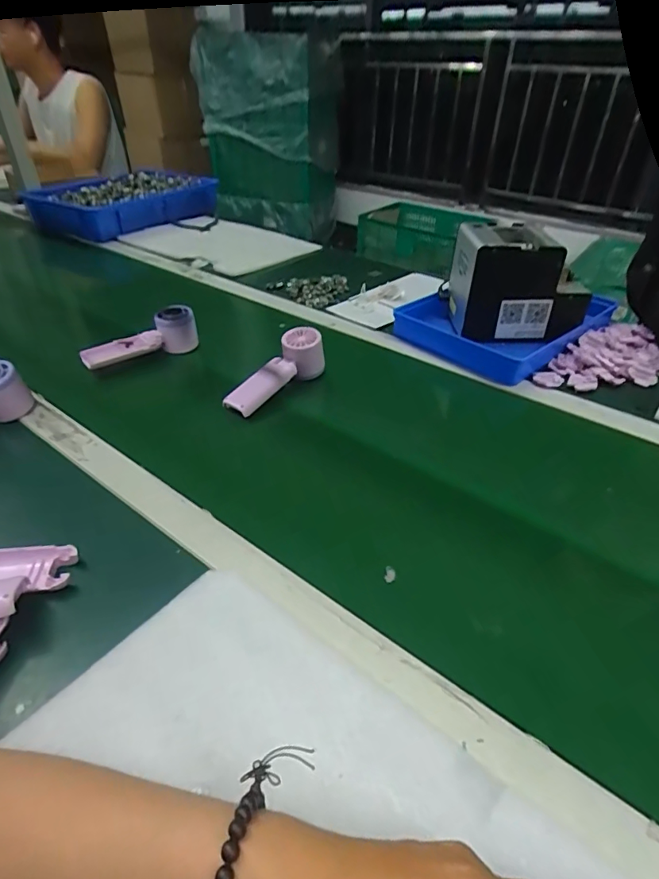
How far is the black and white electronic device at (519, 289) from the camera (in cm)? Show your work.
Edge pixels: (447, 293), (591, 294)
Physical span ≈ 22.5 cm
Apparent span = √((591 − 447)² + (294 − 293)²) = 144 px
Focal length ≈ 490 px
Distance from the camera = focal length × physical span ÷ apparent span = 490 × 22.5 ÷ 144 = 76.6 cm
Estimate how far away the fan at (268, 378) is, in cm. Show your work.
Edge pixels: (321, 333), (242, 417)
Physical span ≈ 15.5 cm
Apparent span = √((321 − 242)² + (417 − 333)²) = 115 px
Distance from the camera = focal length × physical span ÷ apparent span = 490 × 15.5 ÷ 115 = 66.0 cm
